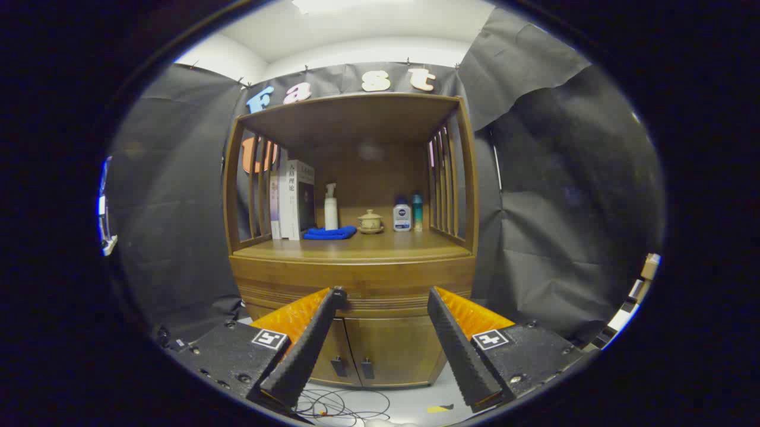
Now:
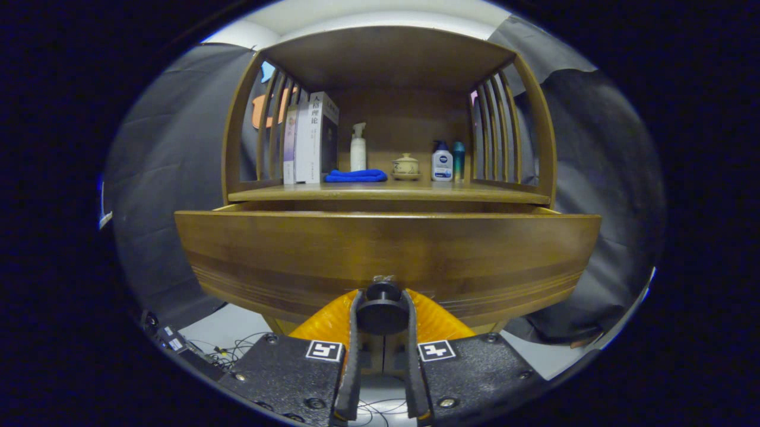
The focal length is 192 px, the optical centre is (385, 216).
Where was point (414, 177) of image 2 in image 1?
[377, 231]
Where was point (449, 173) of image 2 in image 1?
[407, 224]
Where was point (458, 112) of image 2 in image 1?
[417, 163]
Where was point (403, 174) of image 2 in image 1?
[367, 230]
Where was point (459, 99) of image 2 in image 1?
[418, 150]
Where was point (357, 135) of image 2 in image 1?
[329, 194]
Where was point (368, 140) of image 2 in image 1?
[339, 198]
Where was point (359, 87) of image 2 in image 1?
[330, 146]
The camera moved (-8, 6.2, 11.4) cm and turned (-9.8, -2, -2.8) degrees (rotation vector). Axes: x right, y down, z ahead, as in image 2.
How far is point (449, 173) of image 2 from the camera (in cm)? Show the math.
Match in image 1: (407, 224)
Lens distortion: too large to triangulate
Depth ≈ 50.7 cm
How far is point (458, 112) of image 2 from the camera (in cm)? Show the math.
Match in image 1: (417, 163)
Lens distortion: too large to triangulate
Depth ≈ 48.2 cm
